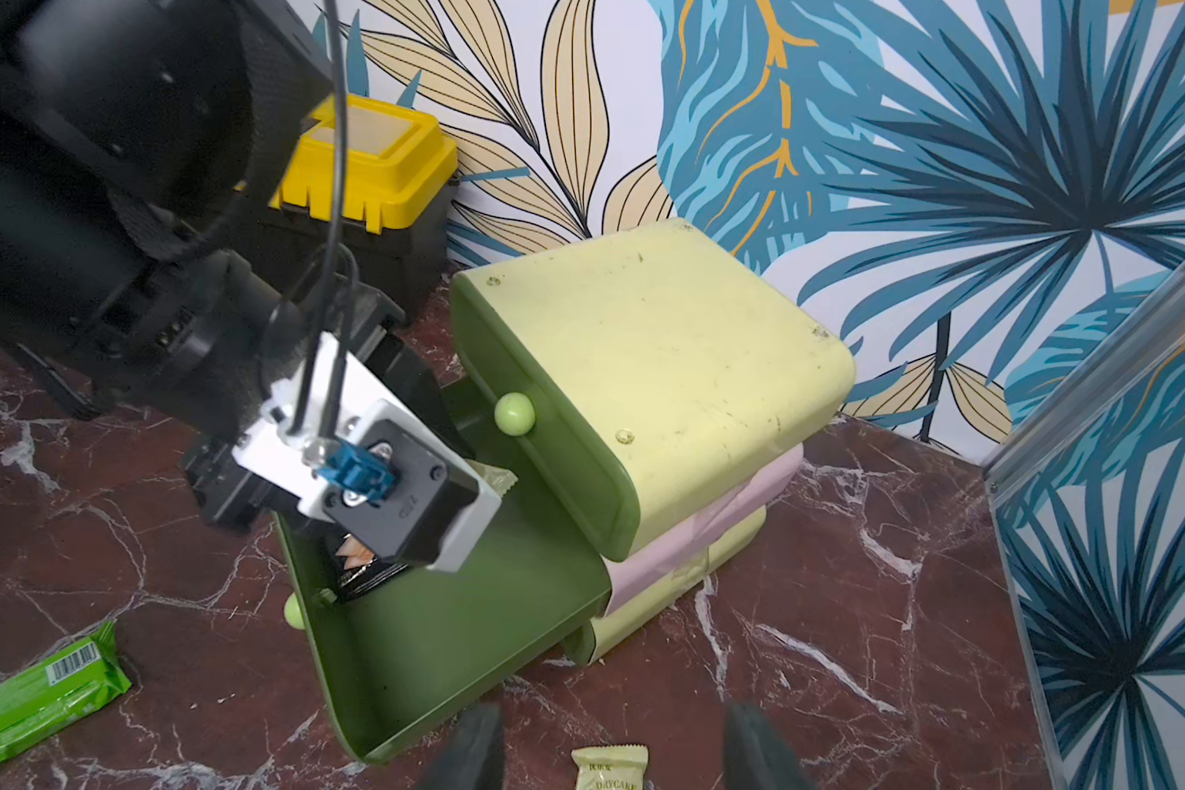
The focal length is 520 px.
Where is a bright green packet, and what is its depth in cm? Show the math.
Location: (26, 708)
Edges: (22, 672), (57, 730)
Span in the image = √((57 − 22)² + (730 − 672)²) = 68 px
Actual span ≈ 4.4 cm
Depth = focal length × actual span / span in the image = 520 × 4.4 / 68 = 33.6 cm
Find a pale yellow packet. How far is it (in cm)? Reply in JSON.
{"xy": [605, 785], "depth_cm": 34.8}
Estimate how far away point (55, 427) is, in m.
0.46
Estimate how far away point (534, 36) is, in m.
0.55
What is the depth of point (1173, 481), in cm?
46.7
